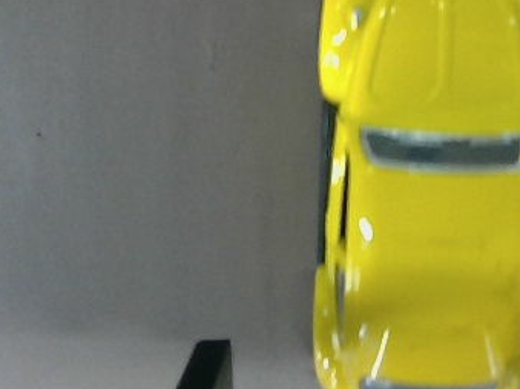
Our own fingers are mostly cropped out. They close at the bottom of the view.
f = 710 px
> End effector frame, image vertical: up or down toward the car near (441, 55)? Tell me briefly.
Up, in the image.
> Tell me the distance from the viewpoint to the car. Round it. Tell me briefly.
It's 13 centimetres away.
